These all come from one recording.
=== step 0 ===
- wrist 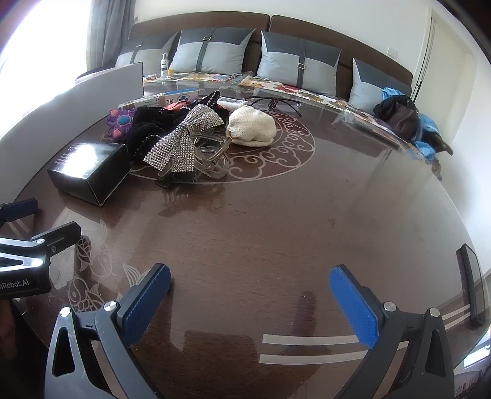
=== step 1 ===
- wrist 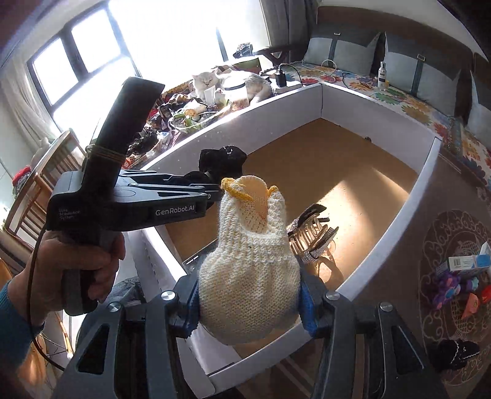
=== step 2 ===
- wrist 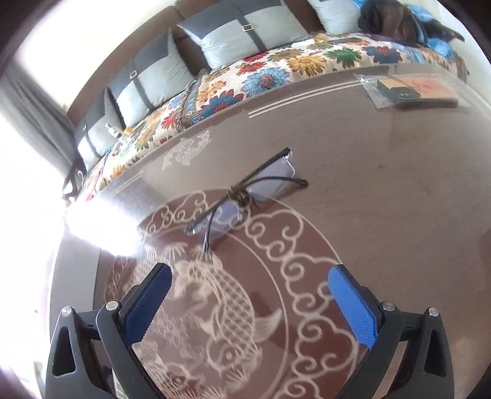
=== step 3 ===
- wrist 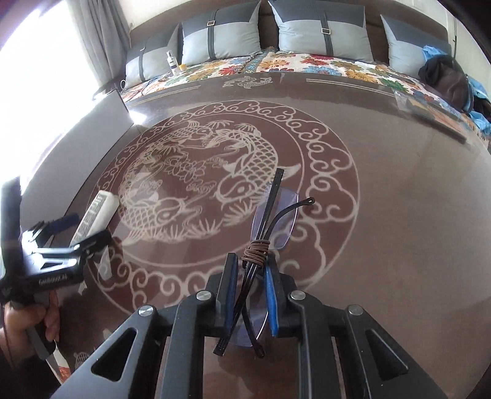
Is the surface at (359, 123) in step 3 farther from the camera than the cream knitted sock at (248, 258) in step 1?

yep

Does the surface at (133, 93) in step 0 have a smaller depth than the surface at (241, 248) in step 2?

nope

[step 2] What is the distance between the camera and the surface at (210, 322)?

151 mm

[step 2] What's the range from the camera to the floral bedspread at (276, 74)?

496 mm

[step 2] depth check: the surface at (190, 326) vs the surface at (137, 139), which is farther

the surface at (137, 139)

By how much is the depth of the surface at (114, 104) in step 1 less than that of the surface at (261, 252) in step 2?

89 mm

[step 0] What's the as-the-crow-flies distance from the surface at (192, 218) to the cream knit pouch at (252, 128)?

130 mm

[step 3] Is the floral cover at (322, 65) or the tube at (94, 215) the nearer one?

the tube

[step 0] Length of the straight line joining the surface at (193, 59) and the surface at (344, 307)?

1467 mm

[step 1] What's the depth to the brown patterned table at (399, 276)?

185 mm

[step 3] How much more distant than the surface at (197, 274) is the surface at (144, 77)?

884 mm

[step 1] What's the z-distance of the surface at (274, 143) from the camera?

387 mm

